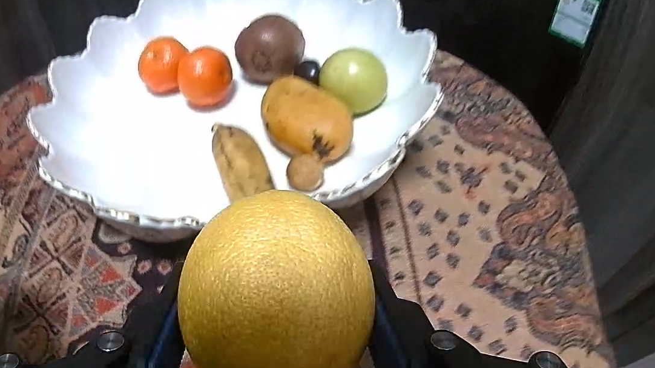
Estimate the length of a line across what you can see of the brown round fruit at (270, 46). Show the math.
True span ≈ 5.4 cm
Edge pixels: (238, 61), (301, 33)
Span in pixels = sqrt((301 - 238)^2 + (61 - 33)^2) = 69 px
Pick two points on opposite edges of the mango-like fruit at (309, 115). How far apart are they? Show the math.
True span ≈ 4.8 cm
Edge pixels: (290, 155), (323, 89)
Span in pixels = sqrt((323 - 290)^2 + (155 - 89)^2) = 74 px
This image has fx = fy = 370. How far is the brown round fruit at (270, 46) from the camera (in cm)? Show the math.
Depth = focal length * true span / span in pixels = 370 * 5.4 / 69 = 29.0 cm
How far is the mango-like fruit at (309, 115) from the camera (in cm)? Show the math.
Depth = focal length * true span / span in pixels = 370 * 4.8 / 74 = 24.0 cm
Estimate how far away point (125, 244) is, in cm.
22.7
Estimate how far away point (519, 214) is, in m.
0.210
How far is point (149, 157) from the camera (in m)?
0.265
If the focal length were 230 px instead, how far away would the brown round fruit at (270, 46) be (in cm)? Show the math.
Depth = focal length * true span / span in pixels = 230 * 5.4 / 69 = 18.0 cm
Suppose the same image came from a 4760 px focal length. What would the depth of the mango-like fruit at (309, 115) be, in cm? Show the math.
Depth = focal length * true span / span in pixels = 4760 * 4.8 / 74 = 308.8 cm
